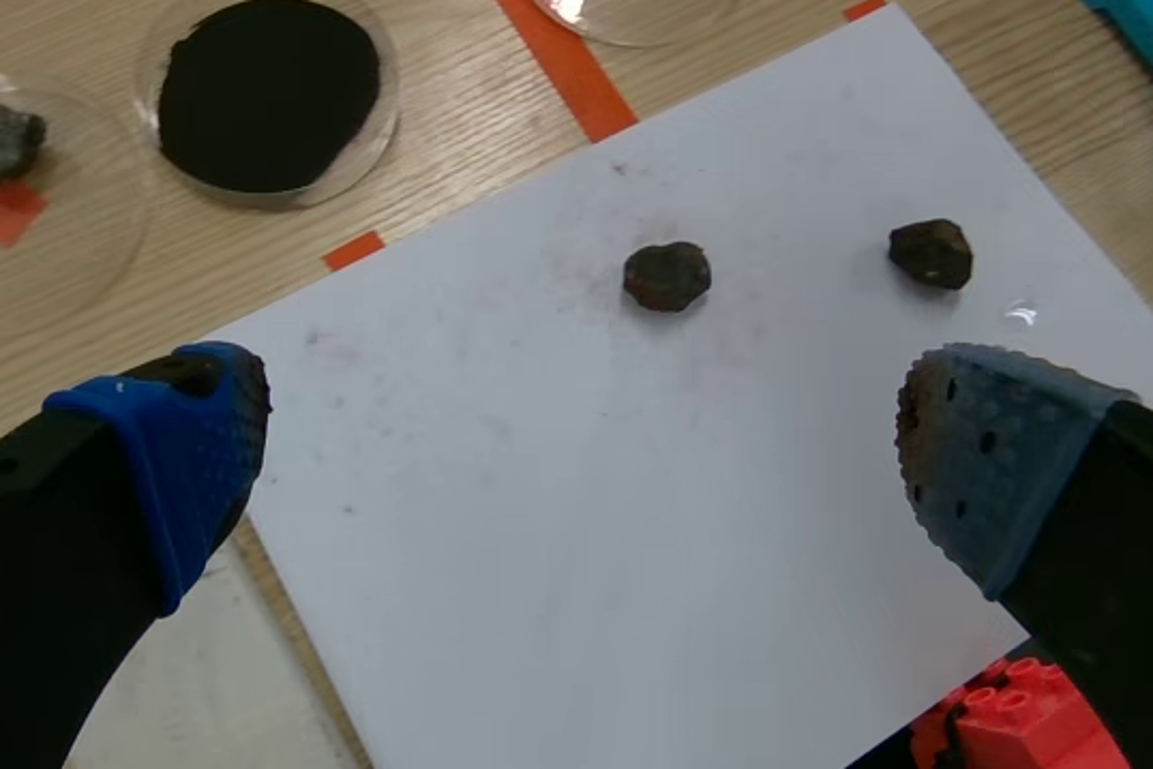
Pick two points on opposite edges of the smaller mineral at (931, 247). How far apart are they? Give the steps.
True size ~ 2.2 cm
Edge pixels: (931, 221), (931, 285)
Size in the image = 285 - 221 = 64 px
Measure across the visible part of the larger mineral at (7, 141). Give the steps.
True size ~ 2.3 cm
Edge pixels: (4, 107), (11, 179)
Size in the image = sqrt((11 - 4)**2 + (179 - 107)**2) = 72 px
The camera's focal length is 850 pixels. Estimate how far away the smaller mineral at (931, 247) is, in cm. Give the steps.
Distance from the camera = focal length * true size / size in the image = 850 * 2.2 / 64 = 29.2 cm
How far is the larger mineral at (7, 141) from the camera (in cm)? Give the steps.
Distance from the camera = focal length * true size / size in the image = 850 * 2.3 / 72 = 27.2 cm
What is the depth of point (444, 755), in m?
0.24
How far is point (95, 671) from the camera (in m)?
0.09
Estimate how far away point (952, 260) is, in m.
0.28
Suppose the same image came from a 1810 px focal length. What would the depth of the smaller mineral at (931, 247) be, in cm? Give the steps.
Distance from the camera = focal length * true size / size in the image = 1810 * 2.2 / 64 = 62.2 cm
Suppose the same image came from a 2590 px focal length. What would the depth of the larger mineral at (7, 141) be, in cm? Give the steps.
Distance from the camera = focal length * true size / size in the image = 2590 * 2.3 / 72 = 82.7 cm
